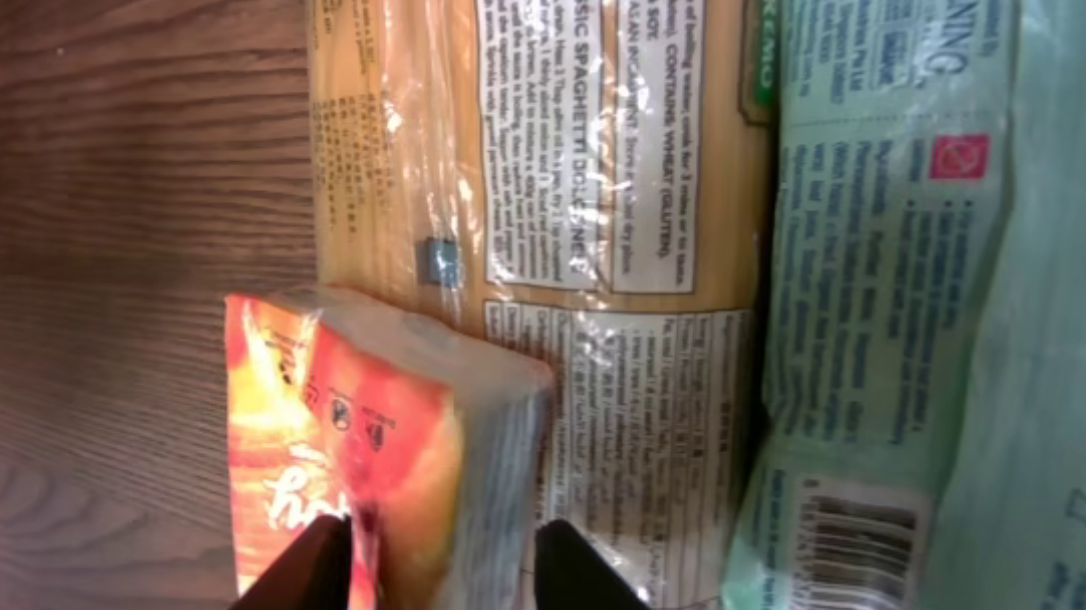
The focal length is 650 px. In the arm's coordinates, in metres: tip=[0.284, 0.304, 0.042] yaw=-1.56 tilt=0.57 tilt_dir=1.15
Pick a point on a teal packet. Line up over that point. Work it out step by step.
Teal packet: at (898, 27)
Spot straight below the gripper: (446, 551)
Gap right in the image ≈ 0.048 m
Gap up in the image ≈ 0.072 m
Image right, in the arm's axes = (cos(yaw), sin(yaw)) = (cos(-1.56), sin(-1.56)) = (0.011, -1.000)
Image up, in the arm's axes = (-sin(yaw), cos(yaw)) = (1.000, 0.011)
Move = gap right · image right + gap up · image up = 0.048 · (0.011, -1.000) + 0.072 · (1.000, 0.011) = (0.073, -0.047) m
Goal = tip + move = (0.284, 0.304) + (0.073, -0.047) = (0.357, 0.257) m
Length of the move = √(0.073² + (-0.047)²) = 0.087 m
Lined up already (within 0.02 m)? 0.087 ≥ 0.02, so no
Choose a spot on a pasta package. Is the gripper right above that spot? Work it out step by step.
Pasta package: at (545, 85)
Spot straight below the gripper: (446, 551)
Gap right in the image ≈ 0.005 m
Gap up in the image ≈ 0.067 m
Image right, in the arm's axes = (cos(yaw), sin(yaw)) = (cos(-1.56), sin(-1.56)) = (0.011, -1.000)
Image up, in the arm's axes = (-sin(yaw), cos(yaw)) = (1.000, 0.011)
Move = gap right · image right + gap up · image up = 0.005 · (0.011, -1.000) + 0.067 · (1.000, 0.011) = (0.067, -0.004) m
Goal = tip + move = (0.284, 0.304) + (0.067, -0.004) = (0.351, 0.300) m
Length of the move = √(0.067² + (-0.004)²) = 0.067 m
Lined up (within 0.02 m)? 0.067 ≥ 0.02, so no
